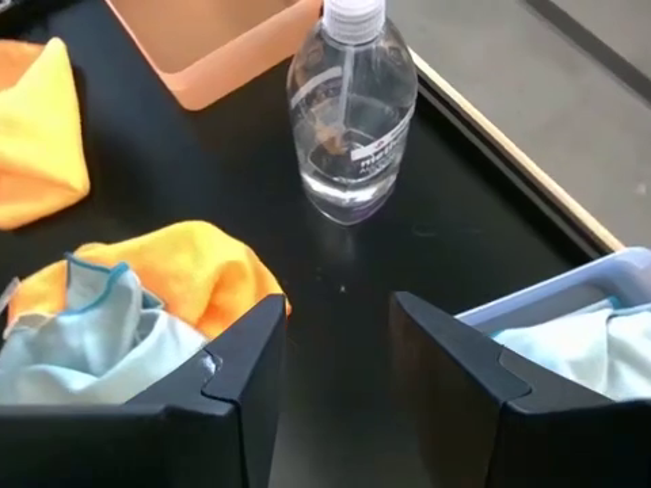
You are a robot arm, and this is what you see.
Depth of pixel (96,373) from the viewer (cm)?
About 31.6 cm.

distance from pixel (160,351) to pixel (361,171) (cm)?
roughly 19.4 cm

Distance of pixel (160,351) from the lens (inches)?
12.3 in.

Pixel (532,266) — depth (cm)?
The camera is 39.2 cm from pixel (532,266).

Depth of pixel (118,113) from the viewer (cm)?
Roughly 46.5 cm.

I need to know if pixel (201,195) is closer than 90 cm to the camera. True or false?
true

